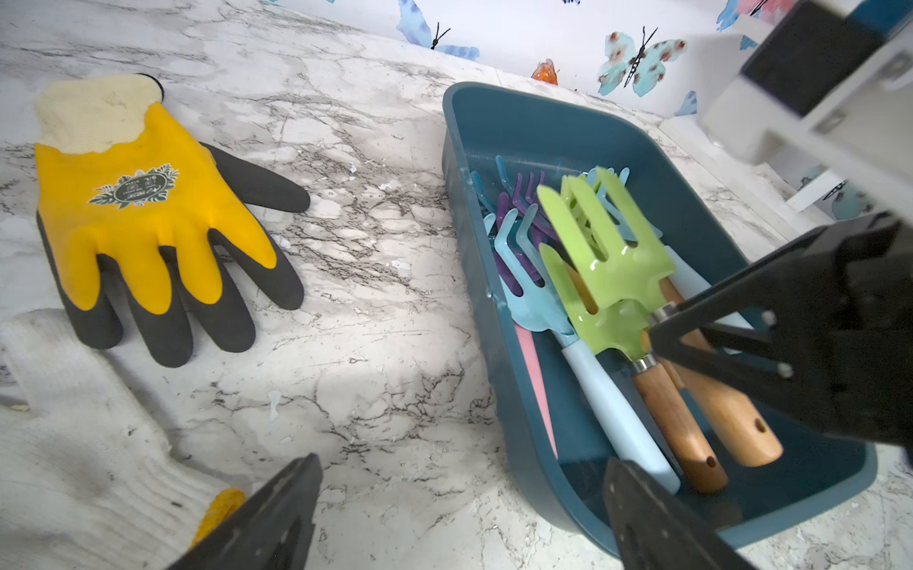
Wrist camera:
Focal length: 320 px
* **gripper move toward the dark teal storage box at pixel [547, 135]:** right 96 mm, up 71 mm, forward 329 mm
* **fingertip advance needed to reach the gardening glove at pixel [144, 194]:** 142 mm
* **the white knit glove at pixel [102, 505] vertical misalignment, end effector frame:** down 49 mm
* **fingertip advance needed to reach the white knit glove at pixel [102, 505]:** 20 mm
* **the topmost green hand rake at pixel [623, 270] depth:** 213 mm
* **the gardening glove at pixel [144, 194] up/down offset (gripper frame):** up 48 mm
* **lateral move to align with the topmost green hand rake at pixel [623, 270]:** right 108 mm
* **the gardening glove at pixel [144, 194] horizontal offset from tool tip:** left 199 mm
